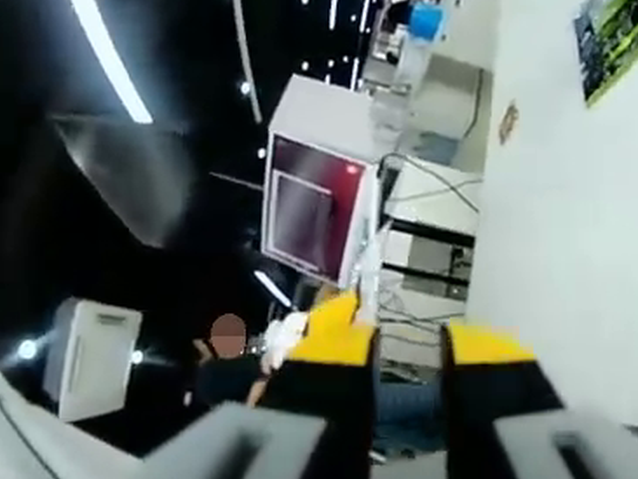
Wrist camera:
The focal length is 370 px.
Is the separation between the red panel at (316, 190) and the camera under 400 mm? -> no
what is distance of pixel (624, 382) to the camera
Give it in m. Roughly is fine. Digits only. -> 0.17
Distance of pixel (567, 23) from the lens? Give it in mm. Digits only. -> 331
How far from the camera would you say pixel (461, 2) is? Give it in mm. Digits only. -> 2159
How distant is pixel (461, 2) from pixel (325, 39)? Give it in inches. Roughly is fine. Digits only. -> 132
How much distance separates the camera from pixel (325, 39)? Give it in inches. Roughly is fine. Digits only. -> 200
